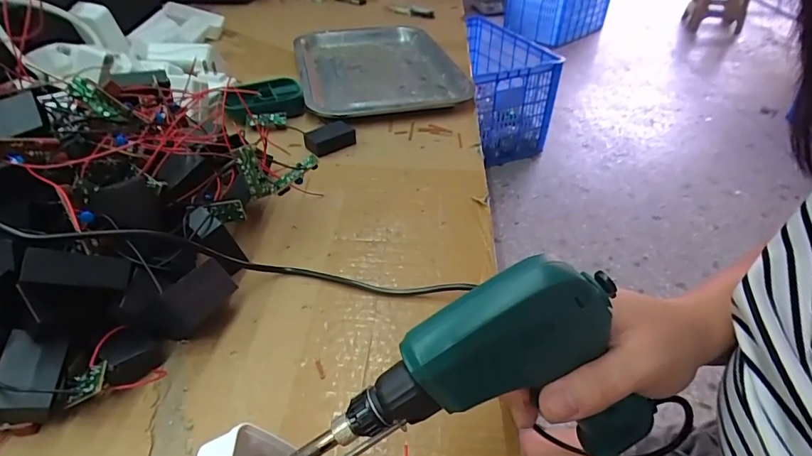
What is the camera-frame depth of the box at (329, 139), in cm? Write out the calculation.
Edges: (305, 147), (354, 128)
True span parallel to the image plane ≈ 5.6 cm
Span in the image = √((354 − 305)² + (147 − 128)²) = 53 px
Focal length ≈ 450 px
Depth = focal length × true span / span in the image = 450 × 5.6 / 53 = 47.5 cm
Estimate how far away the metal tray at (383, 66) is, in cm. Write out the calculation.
Edges: (302, 92), (469, 77)
True span parallel to the image plane ≈ 23.5 cm
Span in the image = √((469 − 302)² + (92 − 77)²) = 168 px
Depth = focal length × true span / span in the image = 450 × 23.5 / 168 = 62.9 cm
